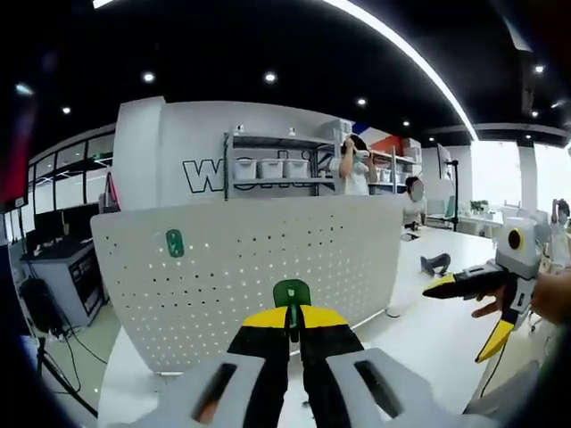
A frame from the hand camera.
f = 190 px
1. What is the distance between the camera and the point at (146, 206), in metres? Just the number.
1.880
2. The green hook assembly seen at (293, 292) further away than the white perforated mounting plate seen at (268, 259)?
No
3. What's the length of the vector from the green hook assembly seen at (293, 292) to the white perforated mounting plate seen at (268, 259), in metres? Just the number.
0.203
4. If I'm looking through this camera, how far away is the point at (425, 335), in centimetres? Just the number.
34.7
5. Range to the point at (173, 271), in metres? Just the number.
0.252
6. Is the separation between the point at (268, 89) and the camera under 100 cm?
No
